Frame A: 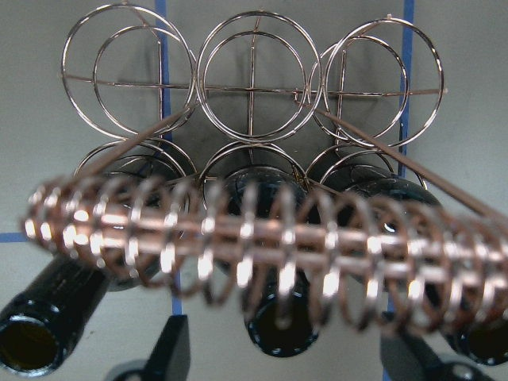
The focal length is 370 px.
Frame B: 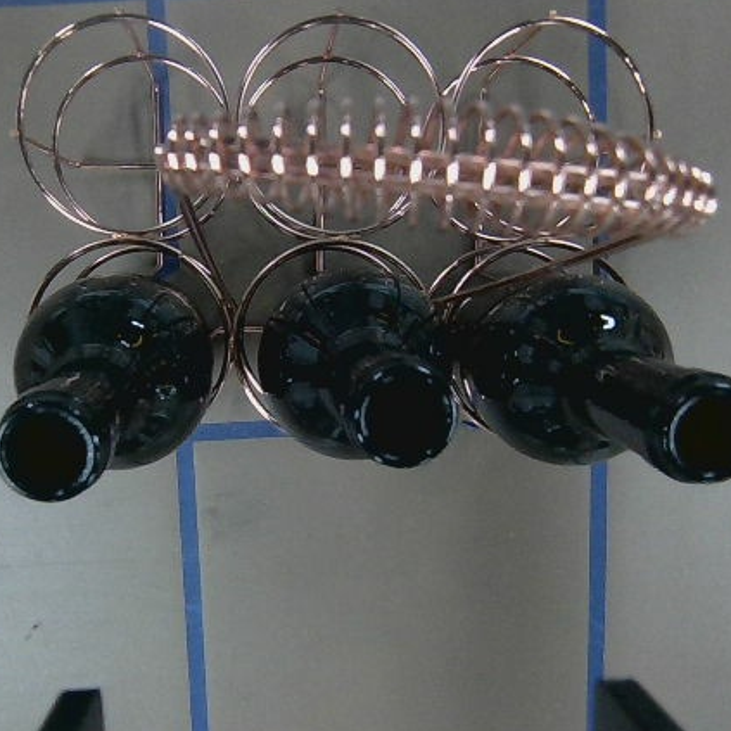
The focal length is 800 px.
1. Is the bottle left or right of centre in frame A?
Left.
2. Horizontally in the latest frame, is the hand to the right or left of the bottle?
Right.
